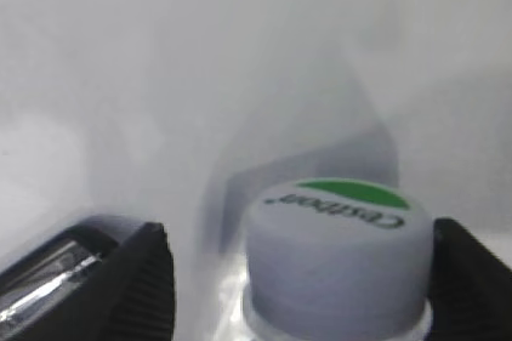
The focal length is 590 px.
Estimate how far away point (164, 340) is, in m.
0.11
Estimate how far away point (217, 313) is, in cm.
14.0
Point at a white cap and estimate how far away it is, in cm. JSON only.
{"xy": [340, 248], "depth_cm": 9.4}
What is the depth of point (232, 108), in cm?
12.9
